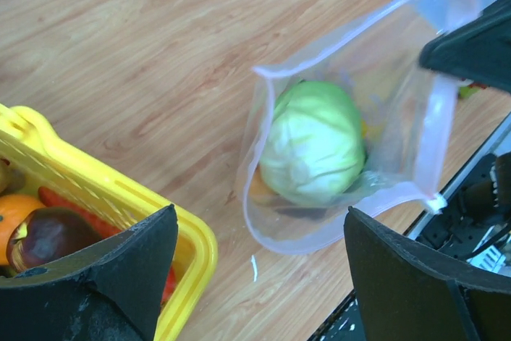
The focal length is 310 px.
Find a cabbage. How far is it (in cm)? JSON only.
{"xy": [313, 141], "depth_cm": 21.7}
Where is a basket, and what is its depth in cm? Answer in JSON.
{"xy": [119, 191], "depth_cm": 17.8}
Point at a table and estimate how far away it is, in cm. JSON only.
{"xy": [132, 66], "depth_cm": 47.4}
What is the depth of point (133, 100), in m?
0.457
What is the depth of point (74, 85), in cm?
45.1
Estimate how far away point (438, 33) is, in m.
0.170
